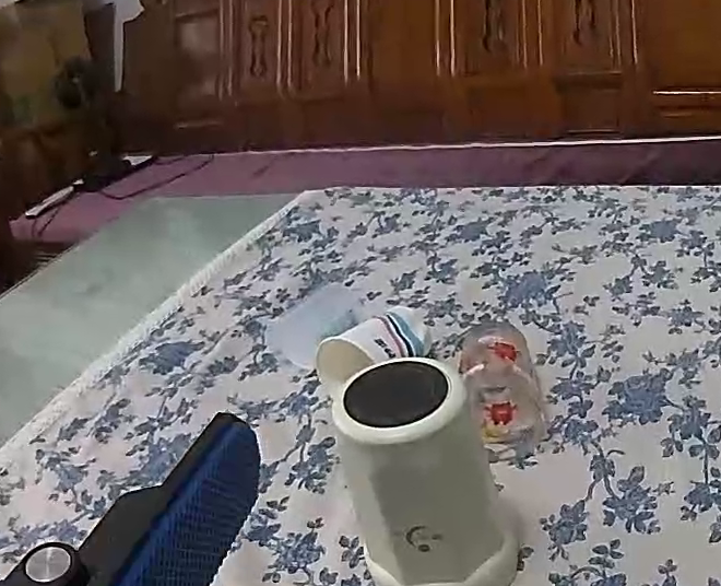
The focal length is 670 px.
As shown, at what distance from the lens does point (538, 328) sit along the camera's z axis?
0.60 meters

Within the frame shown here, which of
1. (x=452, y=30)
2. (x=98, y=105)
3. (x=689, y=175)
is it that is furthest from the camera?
(x=98, y=105)

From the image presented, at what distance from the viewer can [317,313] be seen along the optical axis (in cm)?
60.7

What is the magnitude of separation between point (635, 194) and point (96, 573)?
0.85m

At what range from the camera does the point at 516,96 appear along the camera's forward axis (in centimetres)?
149.9

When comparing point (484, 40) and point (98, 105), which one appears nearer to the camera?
point (484, 40)

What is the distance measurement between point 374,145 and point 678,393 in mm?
1347

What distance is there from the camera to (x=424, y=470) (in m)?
0.31

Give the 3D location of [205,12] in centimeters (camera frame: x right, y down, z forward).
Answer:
(-50.6, -82.3, 189.4)

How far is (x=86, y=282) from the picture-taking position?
0.94 metres

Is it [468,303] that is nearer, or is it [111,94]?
[468,303]

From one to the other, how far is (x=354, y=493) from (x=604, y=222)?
546mm

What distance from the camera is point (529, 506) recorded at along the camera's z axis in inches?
16.34

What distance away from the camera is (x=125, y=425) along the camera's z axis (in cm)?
59.8

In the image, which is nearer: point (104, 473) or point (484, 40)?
point (104, 473)

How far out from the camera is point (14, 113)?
192.2 centimetres

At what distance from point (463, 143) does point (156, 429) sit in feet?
3.93

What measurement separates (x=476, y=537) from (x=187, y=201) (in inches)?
38.83

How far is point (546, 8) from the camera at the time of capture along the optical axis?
4.631 ft

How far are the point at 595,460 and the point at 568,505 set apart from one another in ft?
0.15

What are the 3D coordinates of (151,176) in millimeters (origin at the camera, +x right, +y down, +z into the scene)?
(-609, -313, 1847)

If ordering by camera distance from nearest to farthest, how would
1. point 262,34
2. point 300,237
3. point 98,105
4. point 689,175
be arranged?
1. point 300,237
2. point 689,175
3. point 262,34
4. point 98,105

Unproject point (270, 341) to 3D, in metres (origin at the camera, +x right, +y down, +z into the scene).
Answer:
(-0.092, 0.049, 0.679)
